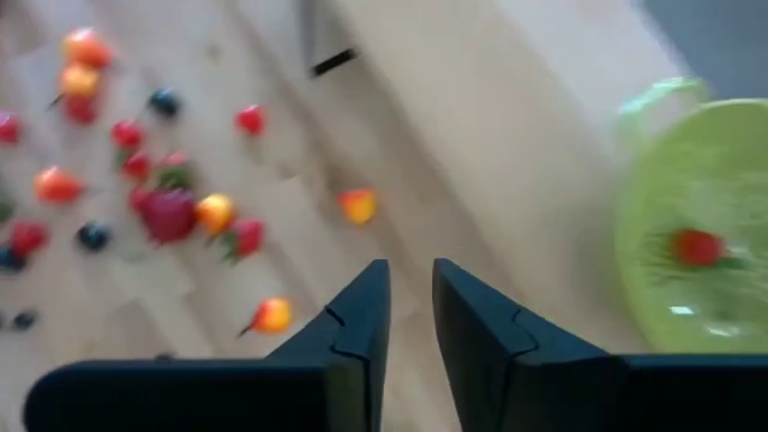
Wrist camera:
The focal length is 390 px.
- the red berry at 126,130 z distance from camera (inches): 14.1
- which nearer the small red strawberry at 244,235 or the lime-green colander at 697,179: lime-green colander
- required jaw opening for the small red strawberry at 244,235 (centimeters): 3.6
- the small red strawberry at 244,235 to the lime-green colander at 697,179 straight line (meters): 0.333
